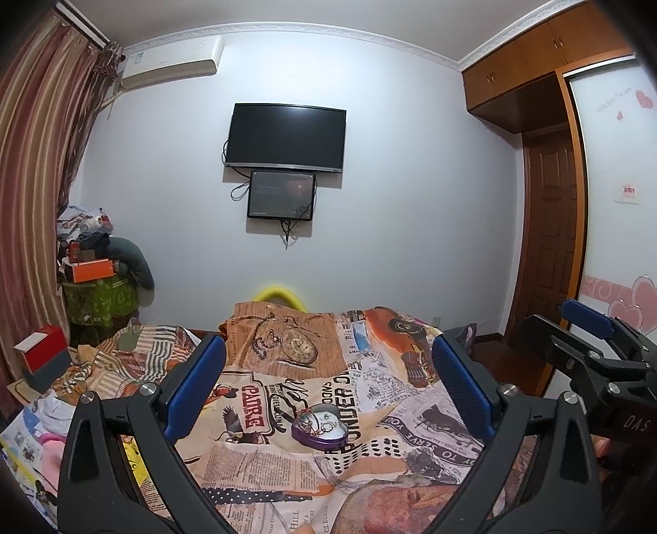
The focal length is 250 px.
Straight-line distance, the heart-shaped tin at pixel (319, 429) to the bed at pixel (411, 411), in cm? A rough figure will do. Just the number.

18

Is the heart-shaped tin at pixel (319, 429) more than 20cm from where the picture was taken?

yes

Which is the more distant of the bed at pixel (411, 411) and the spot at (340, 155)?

spot at (340, 155)

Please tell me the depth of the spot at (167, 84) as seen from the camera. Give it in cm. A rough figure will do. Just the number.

123

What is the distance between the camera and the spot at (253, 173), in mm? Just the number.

1414

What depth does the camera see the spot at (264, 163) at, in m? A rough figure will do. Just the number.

1.41

